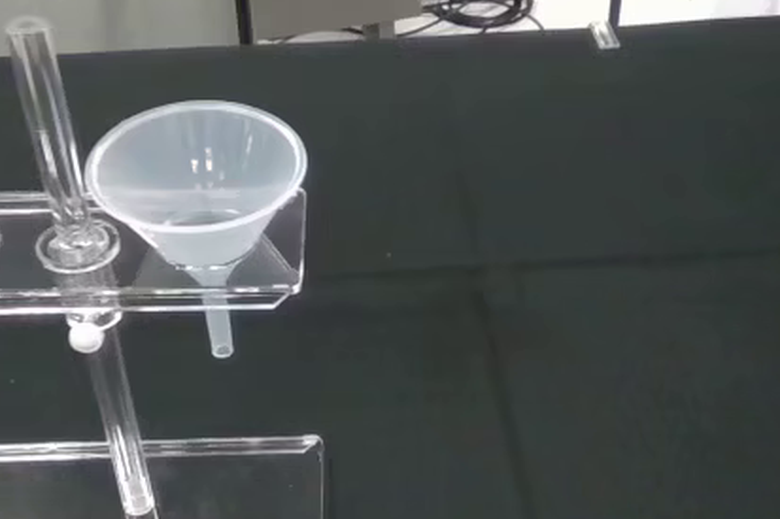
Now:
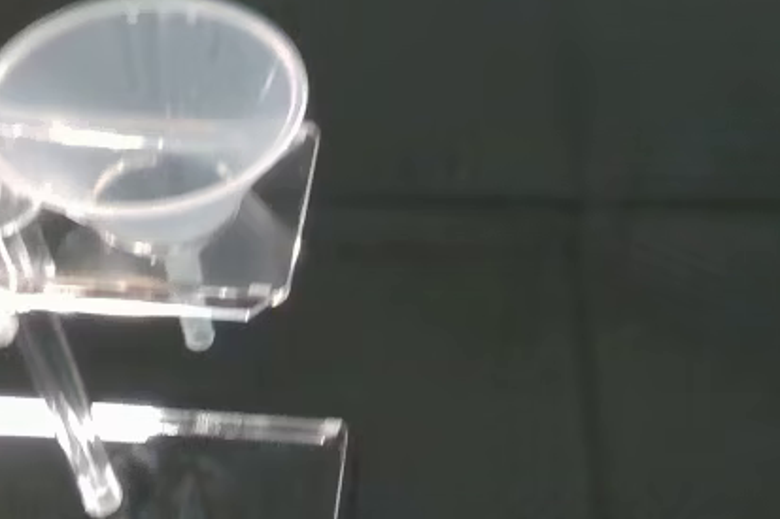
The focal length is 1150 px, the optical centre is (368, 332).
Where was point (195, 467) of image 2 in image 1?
[209, 476]
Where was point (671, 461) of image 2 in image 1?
[571, 443]
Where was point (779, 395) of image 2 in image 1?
[645, 392]
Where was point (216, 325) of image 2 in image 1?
[208, 377]
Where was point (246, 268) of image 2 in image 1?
[268, 276]
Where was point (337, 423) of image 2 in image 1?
[314, 438]
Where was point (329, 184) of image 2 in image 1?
hidden
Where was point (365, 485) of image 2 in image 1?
[341, 479]
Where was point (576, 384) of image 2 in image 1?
[494, 396]
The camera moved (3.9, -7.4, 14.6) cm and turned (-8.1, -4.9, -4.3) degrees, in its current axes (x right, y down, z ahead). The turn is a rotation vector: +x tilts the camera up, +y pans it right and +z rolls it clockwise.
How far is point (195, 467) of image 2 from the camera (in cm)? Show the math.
Same point in image 1: (209, 476)
Lens distortion: small
With the camera's turn undone = (209, 476) rotated by (8.1, 4.9, 4.3) degrees = (305, 304)
Parallax in y = 304 - 467 = -163 px
Pixels from centre = 304 - 332 = -28 px
Depth = (focal length * move down - pixels from centre * move ahead) / parallax = (1150 * (-7.4) - (-28) * 14.6) / (-163) = (-8510 - (-408.8)) / (-163) = -8101.2 / (-163) = 49.7 cm
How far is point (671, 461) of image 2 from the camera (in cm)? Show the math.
Same point in image 1: (571, 443)
Lens distortion: small
With the camera's turn undone = (571, 443) rotated by (8.1, 4.9, 4.3) degrees = (670, 300)
Parallax in y = 300 - 461 = -161 px
Pixels from centre = 300 - 332 = -32 px
Depth = (focal length * move down - pixels from centre * move ahead) / parallax = (1150 * (-7.4) - (-32) * 14.6) / (-161) = (-8510 - (-467.2)) / (-161) = -8042.8 / (-161) = 50.0 cm
